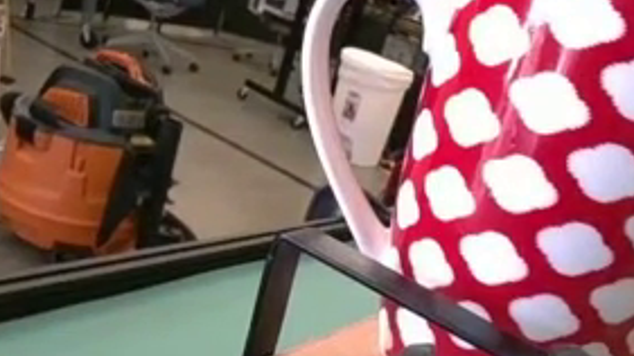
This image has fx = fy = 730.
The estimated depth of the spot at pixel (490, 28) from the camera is 153 mm.
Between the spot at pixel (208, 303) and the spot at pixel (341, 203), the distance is 340 mm.
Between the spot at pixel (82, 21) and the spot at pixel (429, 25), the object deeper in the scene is the spot at pixel (82, 21).
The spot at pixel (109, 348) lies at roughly 423 mm from the camera.
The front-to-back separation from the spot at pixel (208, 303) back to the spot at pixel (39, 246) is 1630 mm.
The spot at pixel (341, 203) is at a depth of 182 mm.
